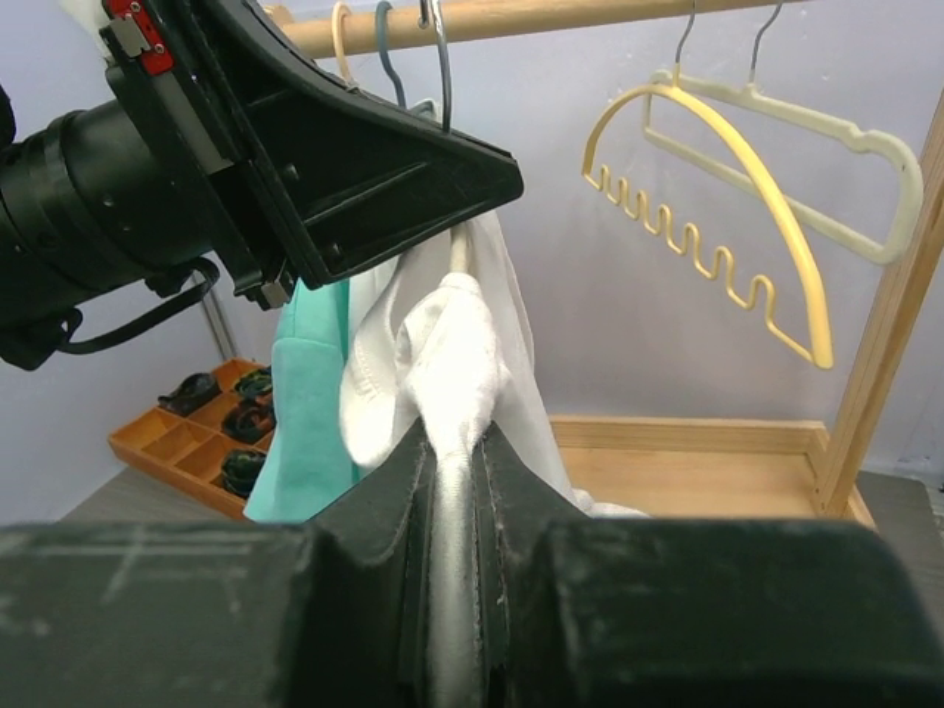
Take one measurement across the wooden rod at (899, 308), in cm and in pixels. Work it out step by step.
True size ≈ 4.3 cm
Edge pixels: (873, 300), (918, 315)
Size in pixels = √((918 − 873)² + (315 − 300)²) = 47 px
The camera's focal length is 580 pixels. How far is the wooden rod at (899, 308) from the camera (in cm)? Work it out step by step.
Distance from the camera = focal length × true size / size in pixels = 580 × 4.3 / 47 = 53.1 cm
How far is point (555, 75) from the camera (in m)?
0.67
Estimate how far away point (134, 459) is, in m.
0.90
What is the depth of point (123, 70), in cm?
15.5
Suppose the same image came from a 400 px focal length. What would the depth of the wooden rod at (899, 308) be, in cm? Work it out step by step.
Distance from the camera = focal length × true size / size in pixels = 400 × 4.3 / 47 = 36.6 cm
